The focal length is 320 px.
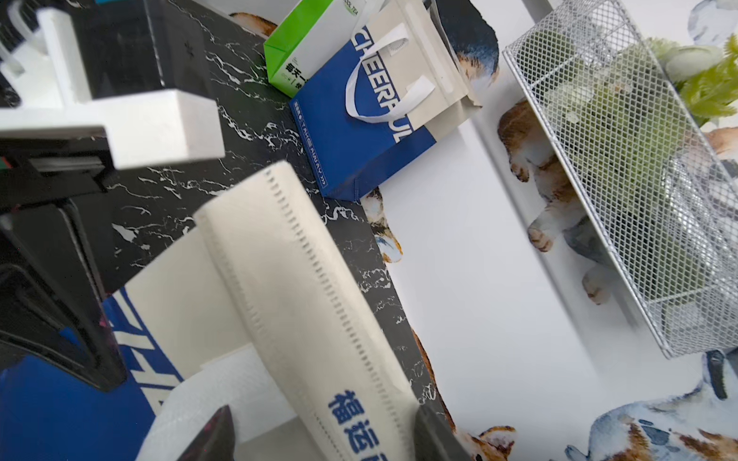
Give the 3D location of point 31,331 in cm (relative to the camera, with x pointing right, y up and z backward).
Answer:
(-14.0, -3.9, -11.2)

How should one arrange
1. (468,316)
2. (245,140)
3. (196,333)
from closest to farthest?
1. (196,333)
2. (245,140)
3. (468,316)

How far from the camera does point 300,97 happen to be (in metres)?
0.583

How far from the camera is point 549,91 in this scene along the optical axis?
0.426 m

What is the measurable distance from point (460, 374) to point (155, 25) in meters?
0.656

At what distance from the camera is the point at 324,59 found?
561 millimetres

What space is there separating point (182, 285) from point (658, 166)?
467 mm

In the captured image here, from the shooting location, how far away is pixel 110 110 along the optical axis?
0.296ft

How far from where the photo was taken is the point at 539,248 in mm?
553

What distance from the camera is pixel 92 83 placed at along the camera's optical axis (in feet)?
0.296

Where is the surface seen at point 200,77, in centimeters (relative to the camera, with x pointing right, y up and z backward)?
(-6.1, 5.1, -10.8)

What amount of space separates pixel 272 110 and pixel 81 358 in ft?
1.639

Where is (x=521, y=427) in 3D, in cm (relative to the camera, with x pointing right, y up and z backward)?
(25.7, -31.6, -57.3)

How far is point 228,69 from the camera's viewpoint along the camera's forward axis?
19.69 inches

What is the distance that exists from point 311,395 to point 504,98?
587mm

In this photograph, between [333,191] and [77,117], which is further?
[333,191]

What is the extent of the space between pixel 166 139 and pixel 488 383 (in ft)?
2.097

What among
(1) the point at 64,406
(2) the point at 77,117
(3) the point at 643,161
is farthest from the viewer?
(3) the point at 643,161

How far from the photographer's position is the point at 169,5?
94 mm

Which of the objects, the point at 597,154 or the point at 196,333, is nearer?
the point at 196,333

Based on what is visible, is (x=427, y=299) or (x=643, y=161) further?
(x=427, y=299)

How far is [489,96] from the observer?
0.581 metres

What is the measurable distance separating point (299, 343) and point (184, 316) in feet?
0.169
